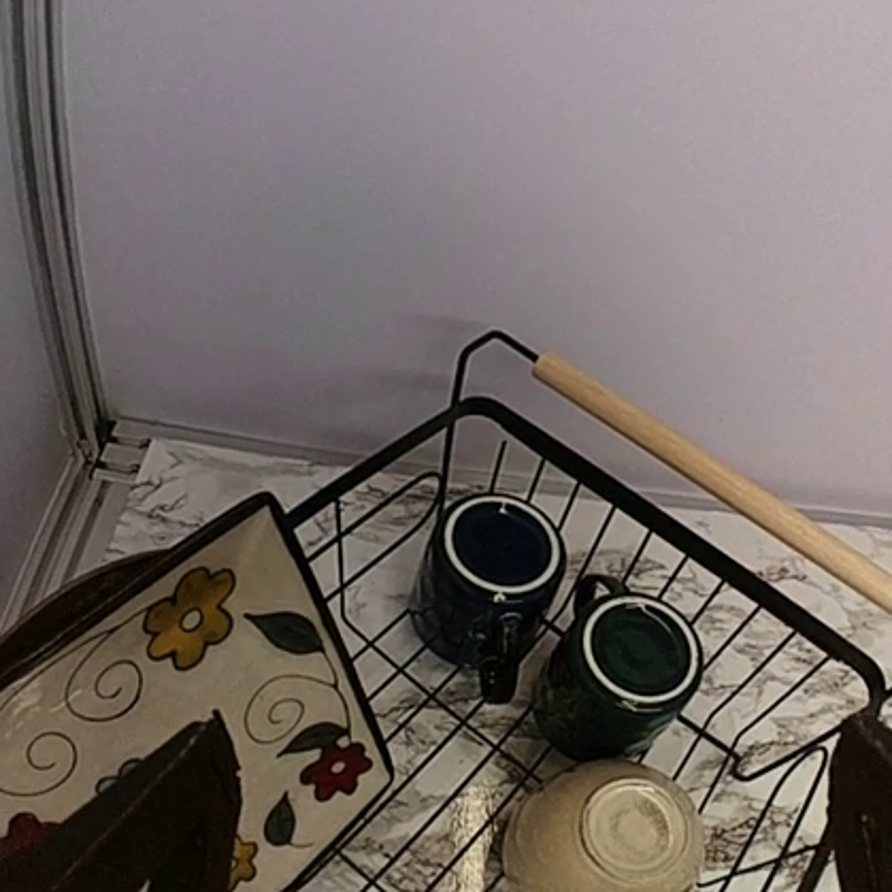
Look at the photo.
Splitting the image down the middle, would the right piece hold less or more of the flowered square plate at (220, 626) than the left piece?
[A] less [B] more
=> A
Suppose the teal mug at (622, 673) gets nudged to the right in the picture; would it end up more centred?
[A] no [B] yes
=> A
